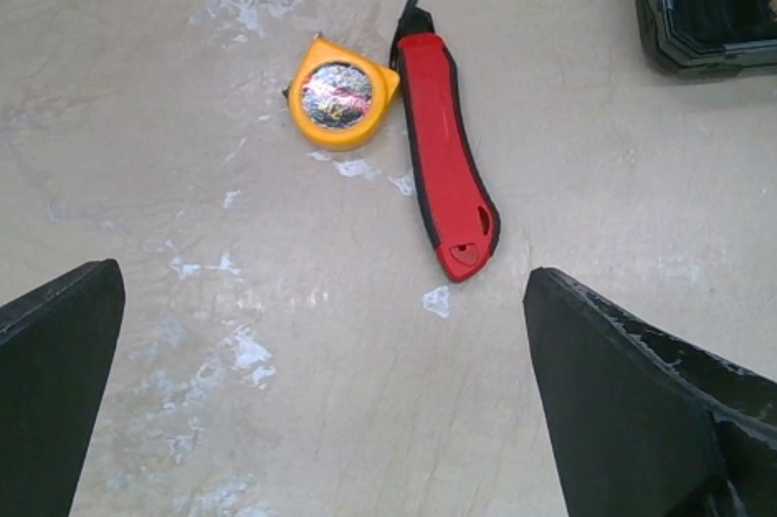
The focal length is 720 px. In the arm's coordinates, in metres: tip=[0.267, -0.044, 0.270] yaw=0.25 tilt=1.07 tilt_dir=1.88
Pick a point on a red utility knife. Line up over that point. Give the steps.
Red utility knife: at (453, 199)
Spot straight below the gripper: (392, 307)
Error right in the image ~ 0.035 m
Error up in the image ~ 0.058 m
Image right, in the arm's axes = (cos(yaw), sin(yaw)) = (cos(0.25), sin(0.25)) = (0.969, 0.247)
Image up, in the arm's axes = (-sin(yaw), cos(yaw)) = (-0.247, 0.969)
Move = error right * image right + error up * image up = 0.035 * (0.969, 0.247) + 0.058 * (-0.247, 0.969) = (0.020, 0.065) m
New position = tip + move = (0.267, -0.044) + (0.020, 0.065) = (0.287, 0.021) m
Length of the move = sqrt(0.020**2 + 0.065**2) = 0.068 m
Lined up to begin with (within 0.02 m)? 0.068 >= 0.02, so no
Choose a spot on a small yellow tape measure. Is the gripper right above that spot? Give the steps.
Small yellow tape measure: at (341, 91)
Spot straight below the gripper: (392, 307)
Error right in the image ~ -0.026 m
Error up in the image ~ 0.119 m
Image right, in the arm's axes = (cos(yaw), sin(yaw)) = (cos(0.25), sin(0.25)) = (0.969, 0.247)
Image up, in the arm's axes = (-sin(yaw), cos(yaw)) = (-0.247, 0.969)
Move = error right * image right + error up * image up = -0.026 * (0.969, 0.247) + 0.119 * (-0.247, 0.969) = (-0.055, 0.109) m
New position = tip + move = (0.267, -0.044) + (-0.055, 0.109) = (0.212, 0.065) m
Length of the move = sqrt((-0.055)**2 + 0.109**2) = 0.122 m
Lined up (within 0.02 m)? 0.122 >= 0.02, so no
